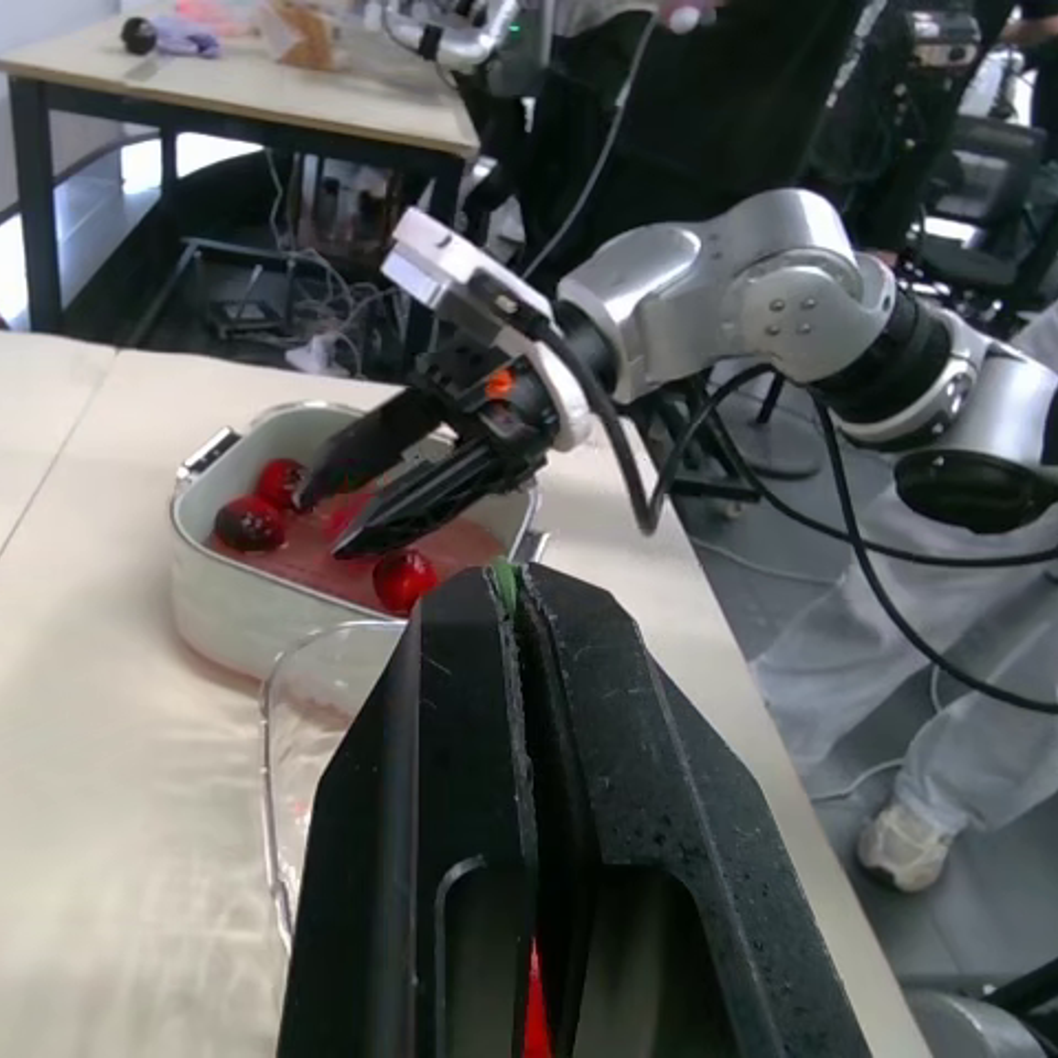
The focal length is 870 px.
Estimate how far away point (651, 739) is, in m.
0.066
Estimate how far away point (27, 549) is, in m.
0.436
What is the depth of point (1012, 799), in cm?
119.8
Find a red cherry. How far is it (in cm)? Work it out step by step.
Location: (406, 574)
Endpoints: (380, 599), (425, 557)
Apparent size = √((425 − 380)² + (599 − 557)²) = 62 px
Real size ≈ 2.6 cm
Depth = focal length × real size / apparent size = 870 × 2.6 / 62 = 36.5 cm
